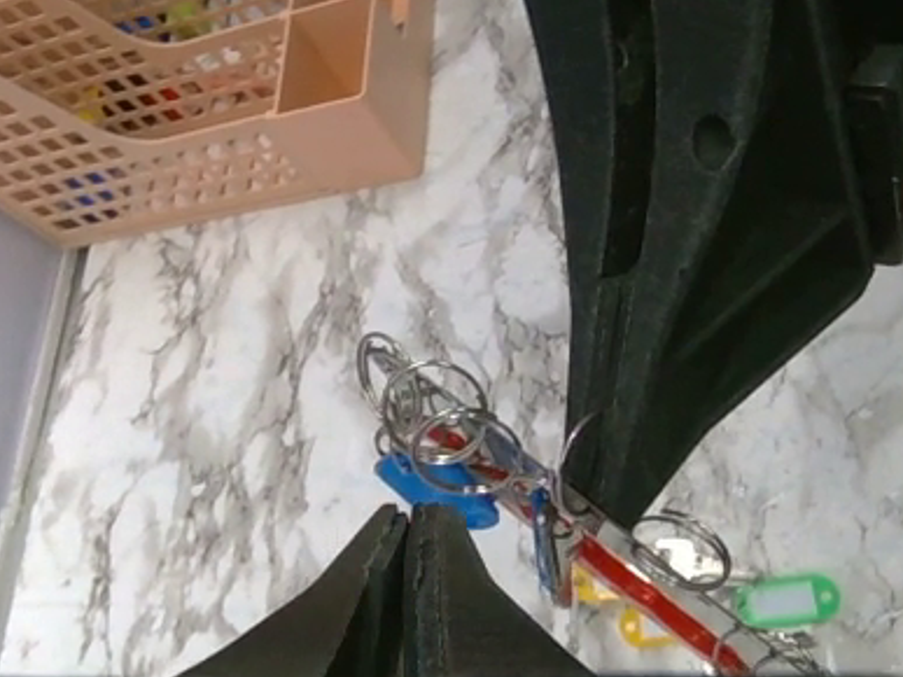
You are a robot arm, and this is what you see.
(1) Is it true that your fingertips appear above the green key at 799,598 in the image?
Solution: Yes.
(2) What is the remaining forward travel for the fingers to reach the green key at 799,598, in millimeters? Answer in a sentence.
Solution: Along the tool axis, the green key at 799,598 sits beyond the tool tip by 130 millimeters.
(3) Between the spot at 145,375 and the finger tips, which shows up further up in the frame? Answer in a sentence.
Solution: The spot at 145,375 is further up in the frame.
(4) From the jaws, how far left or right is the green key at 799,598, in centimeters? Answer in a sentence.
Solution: The lateral move that lines the hand up with the green key at 799,598 is 17.4 centimeters right.
